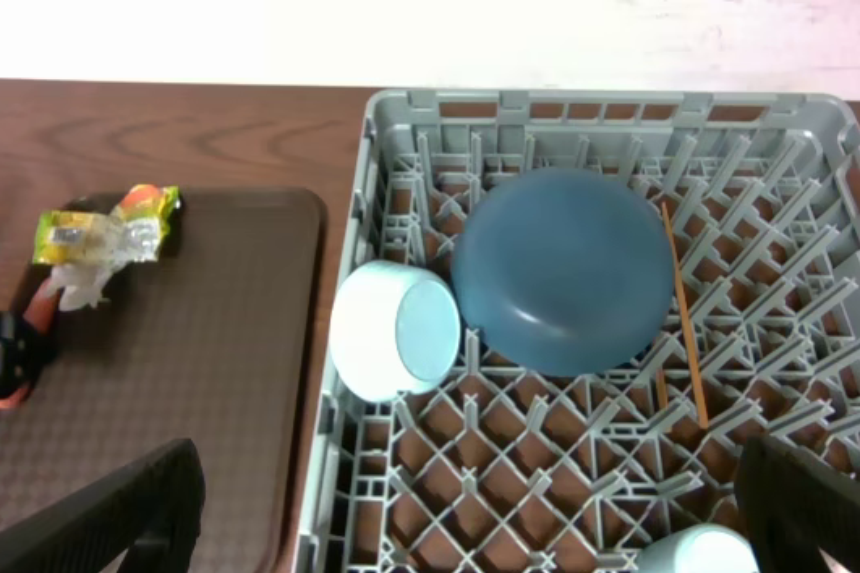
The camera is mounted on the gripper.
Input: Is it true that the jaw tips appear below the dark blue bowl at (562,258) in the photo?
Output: Yes.
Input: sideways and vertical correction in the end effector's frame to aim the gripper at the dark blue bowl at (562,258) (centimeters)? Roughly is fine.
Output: To center the dark blue bowl at (562,258) on the tool axis, the gripper moves 7 cm to the right and 9 cm down.
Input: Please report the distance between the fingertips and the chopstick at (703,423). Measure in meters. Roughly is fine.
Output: 0.42 m, roughly.
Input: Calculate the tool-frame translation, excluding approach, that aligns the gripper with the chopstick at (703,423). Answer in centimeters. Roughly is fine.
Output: The alignment correction needed for the chopstick at (703,423) in the gripper's own frame is 20 cm to the right and 22 cm down.
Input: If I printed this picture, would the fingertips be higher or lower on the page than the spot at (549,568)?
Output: In the picture, the fingertips appear higher than the spot at (549,568).
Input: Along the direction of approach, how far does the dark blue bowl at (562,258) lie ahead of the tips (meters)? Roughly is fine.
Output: Approximately 0.33 m.
